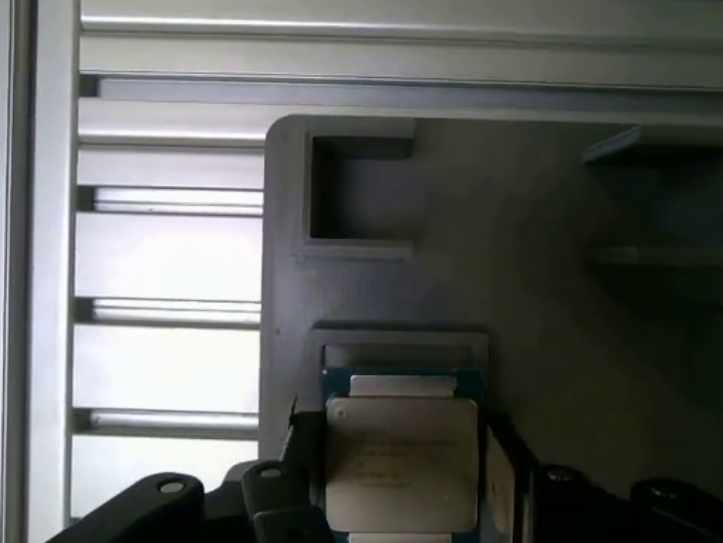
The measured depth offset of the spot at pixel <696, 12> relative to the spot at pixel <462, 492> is 38 mm.
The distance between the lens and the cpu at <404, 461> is 156 mm.
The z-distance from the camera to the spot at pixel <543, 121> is 189 mm.
